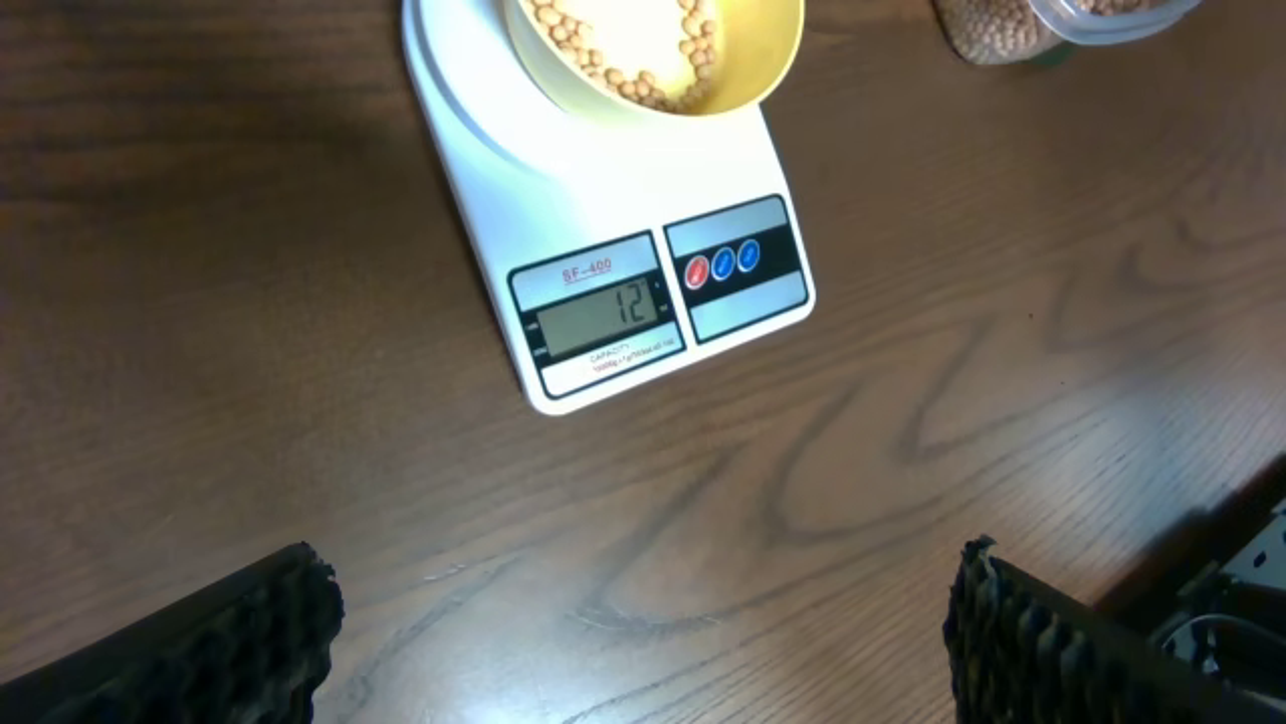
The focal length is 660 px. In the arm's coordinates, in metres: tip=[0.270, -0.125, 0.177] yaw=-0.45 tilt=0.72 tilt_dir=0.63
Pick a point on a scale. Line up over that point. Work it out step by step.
Scale: at (644, 302)
Spot straight below the gripper: (469, 512)
Offset right in the picture ≈ 0.066 m
Offset up in the picture ≈ 0.089 m
Picture right, in the arm's axes = (cos(yaw), sin(yaw)) = (cos(-0.45), sin(-0.45)) = (0.900, -0.435)
Picture up, in the arm's axes = (-sin(yaw), cos(yaw)) = (0.435, 0.900)
Move = offset right · picture right + offset up · picture up = 0.066 · (0.900, -0.435) + 0.089 · (0.435, 0.900) = (0.098, 0.051) m
Target = tip + move = (0.270, -0.125) + (0.098, 0.051) = (0.368, -0.074) m
Length of the move = √(0.098² + 0.051²) = 0.110 m
Lined up before the move (within 0.02 m)? 0.110 ≥ 0.02, so no
